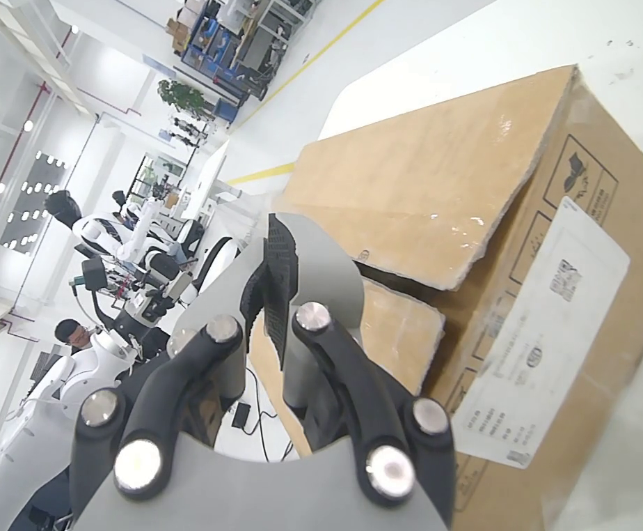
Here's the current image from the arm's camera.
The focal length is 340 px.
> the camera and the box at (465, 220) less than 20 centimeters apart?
Yep.
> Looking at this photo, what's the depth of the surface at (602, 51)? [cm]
30.3 centimeters.
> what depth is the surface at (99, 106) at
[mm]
5820 millimeters.
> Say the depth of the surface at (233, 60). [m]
4.641 meters.
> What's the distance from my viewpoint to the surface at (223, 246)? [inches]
91.9 inches.
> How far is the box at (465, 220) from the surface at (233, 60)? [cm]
562.8 centimeters.
